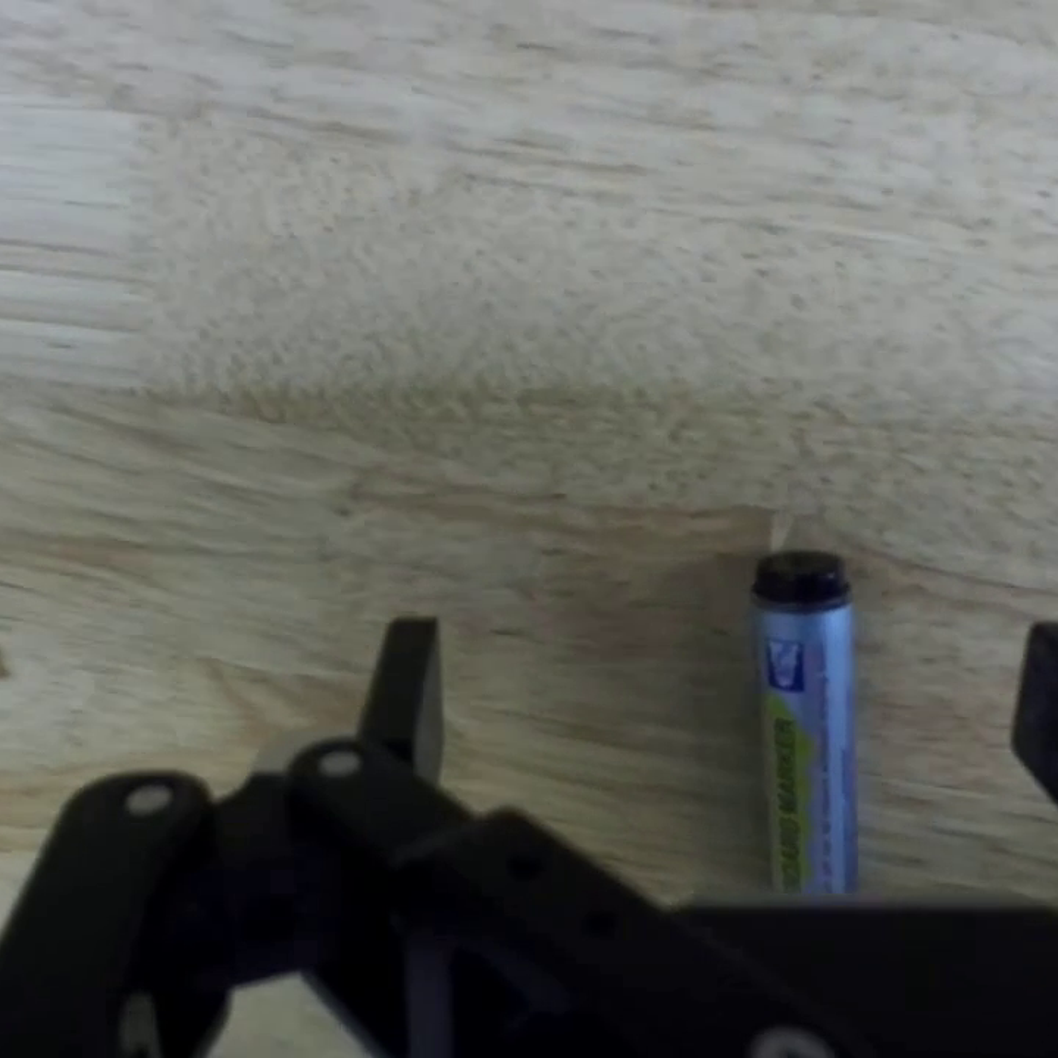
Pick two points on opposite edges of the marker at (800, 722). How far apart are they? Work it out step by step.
Actual size ≈ 1.6 cm
Edges: (764, 723), (852, 721)
Size in pixels = √((852 − 764)² + (723 − 721)²) = 88 px
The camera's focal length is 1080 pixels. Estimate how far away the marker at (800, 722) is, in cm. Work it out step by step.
Distance from the camera = focal length × actual size ÷ size in pixels = 1080 × 1.6 ÷ 88 = 19.6 cm
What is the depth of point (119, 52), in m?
0.19
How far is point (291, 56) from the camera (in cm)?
19.0
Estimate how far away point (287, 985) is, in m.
0.24
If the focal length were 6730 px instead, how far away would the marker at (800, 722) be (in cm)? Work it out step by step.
Distance from the camera = focal length × actual size ÷ size in pixels = 6730 × 1.6 ÷ 88 = 122.4 cm
